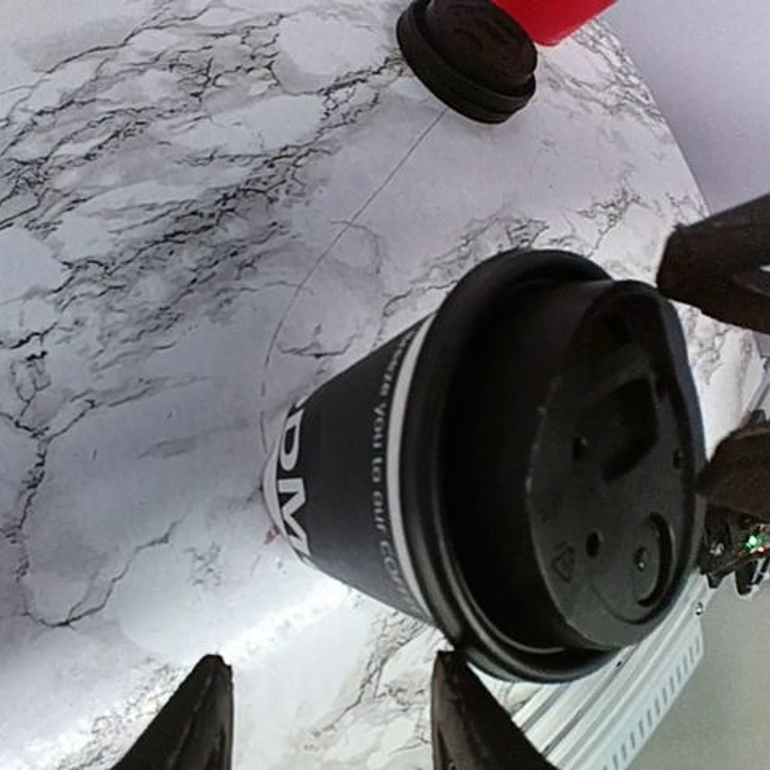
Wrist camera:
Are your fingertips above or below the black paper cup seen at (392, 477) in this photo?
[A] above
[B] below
B
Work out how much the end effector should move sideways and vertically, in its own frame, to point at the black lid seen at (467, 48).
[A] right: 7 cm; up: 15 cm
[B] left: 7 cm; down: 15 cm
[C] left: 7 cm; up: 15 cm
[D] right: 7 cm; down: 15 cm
A
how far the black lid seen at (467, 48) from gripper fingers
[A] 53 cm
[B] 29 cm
B
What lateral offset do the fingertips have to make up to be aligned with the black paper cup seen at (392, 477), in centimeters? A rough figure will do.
Right: 1 cm
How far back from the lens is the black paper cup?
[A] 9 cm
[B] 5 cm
A
